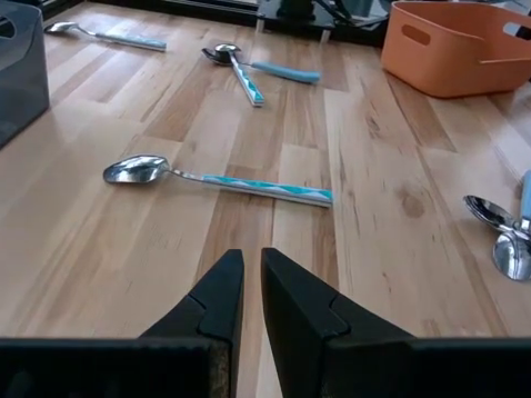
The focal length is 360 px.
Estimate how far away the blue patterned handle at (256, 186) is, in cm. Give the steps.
True span: about 10.0 cm
Opposite edges: (202, 177), (332, 199)
Span in the image = sqrt((332 - 202)^2 + (199 - 177)^2) = 132 px
Distance = focal length * true span / span in the image = 360 * 10.0 / 132 = 27.3 cm
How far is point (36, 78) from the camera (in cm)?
30.7
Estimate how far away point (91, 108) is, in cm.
35.2
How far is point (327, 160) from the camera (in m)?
0.323
